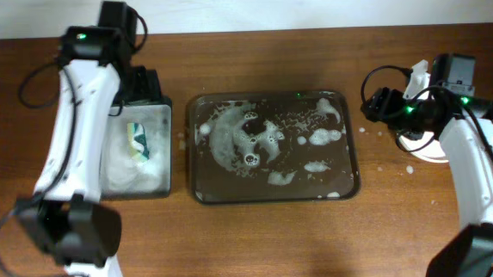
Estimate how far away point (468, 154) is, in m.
0.507
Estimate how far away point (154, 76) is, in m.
0.736
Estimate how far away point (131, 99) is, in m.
0.695
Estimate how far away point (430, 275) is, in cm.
49.9
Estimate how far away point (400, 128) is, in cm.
73.4
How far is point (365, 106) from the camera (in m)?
0.804
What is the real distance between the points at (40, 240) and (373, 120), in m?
0.591
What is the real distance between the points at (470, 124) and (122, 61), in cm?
48.1
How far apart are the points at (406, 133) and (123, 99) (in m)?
0.523
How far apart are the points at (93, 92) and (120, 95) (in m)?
0.162
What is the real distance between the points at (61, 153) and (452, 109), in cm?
52.1
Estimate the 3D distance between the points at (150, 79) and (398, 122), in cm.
46.5
